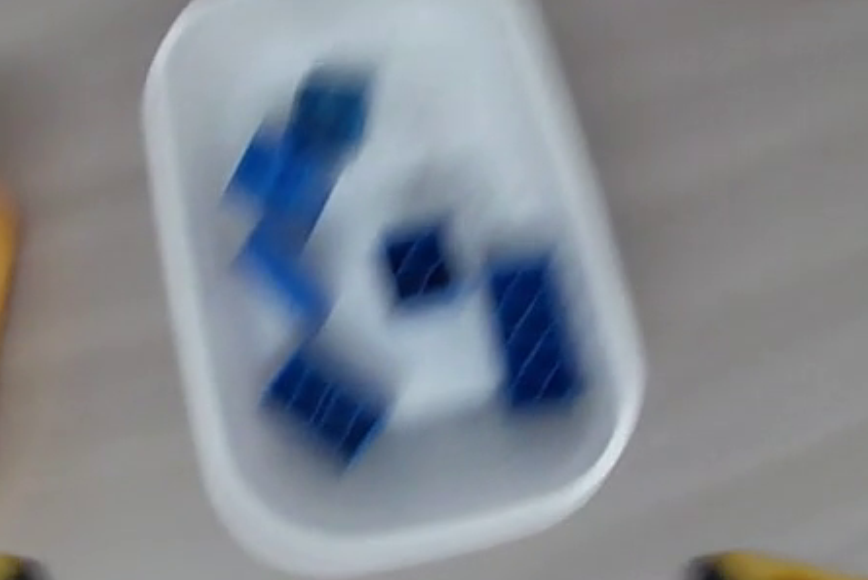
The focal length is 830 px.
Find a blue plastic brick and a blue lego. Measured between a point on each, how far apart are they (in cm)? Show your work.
Blue plastic brick: at (313, 395), depth ≈ 34.0 cm
Blue lego: at (416, 254), depth ≈ 32.6 cm
Offset across the image ≈ 7.4 cm
Depth offset = 34.0 − 32.6 = 1.4 cm
Straight-line distance = √(offset across the image² + depth offset²) = √(7.4² + 1.4²) = 7.5 cm
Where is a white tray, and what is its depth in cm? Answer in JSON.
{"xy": [422, 2], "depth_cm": 38.1}
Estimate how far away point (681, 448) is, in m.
0.329
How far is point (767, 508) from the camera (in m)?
0.315
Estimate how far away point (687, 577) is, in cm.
31.3
